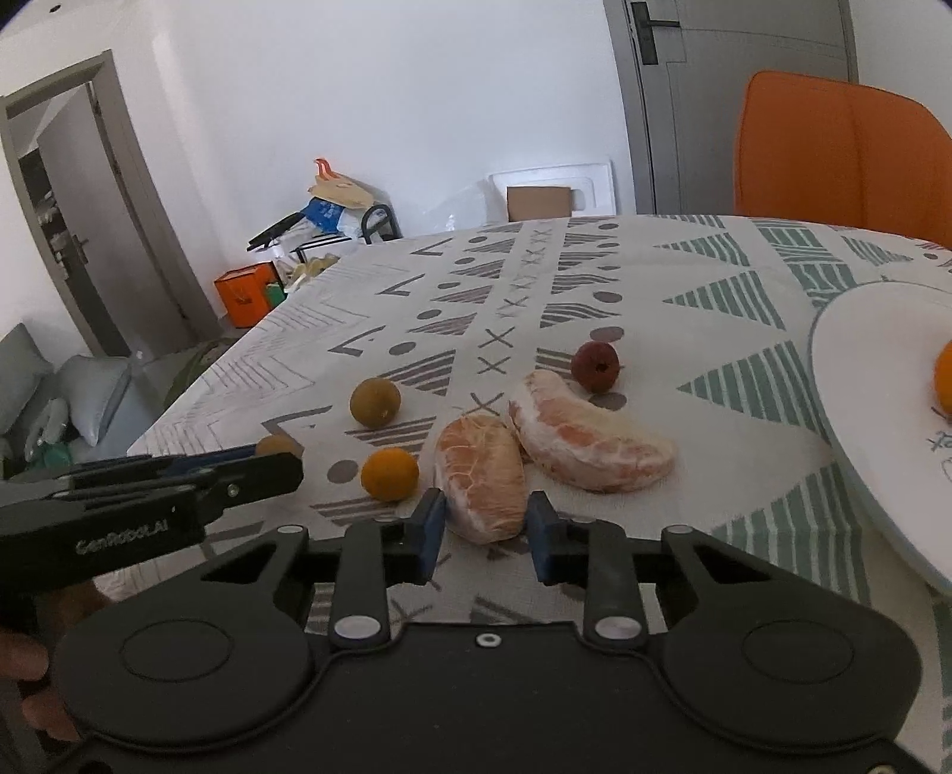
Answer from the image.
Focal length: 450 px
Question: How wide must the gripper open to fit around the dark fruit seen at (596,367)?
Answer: 2.3 centimeters

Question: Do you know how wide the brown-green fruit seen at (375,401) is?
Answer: 2.6 centimeters

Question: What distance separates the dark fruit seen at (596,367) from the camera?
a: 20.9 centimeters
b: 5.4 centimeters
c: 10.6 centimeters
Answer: a

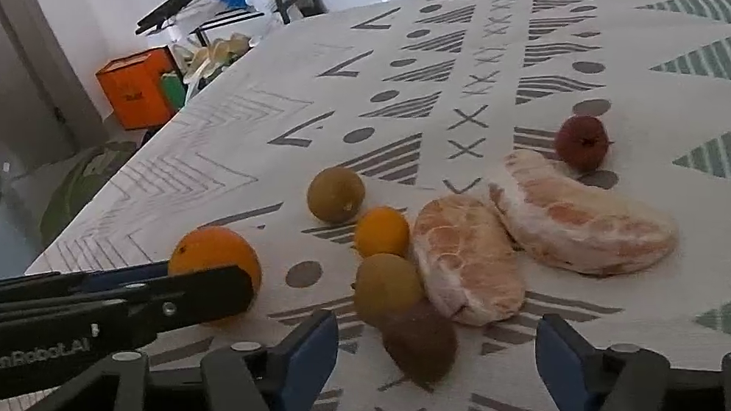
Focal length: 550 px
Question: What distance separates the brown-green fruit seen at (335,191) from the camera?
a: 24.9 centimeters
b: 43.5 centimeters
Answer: a

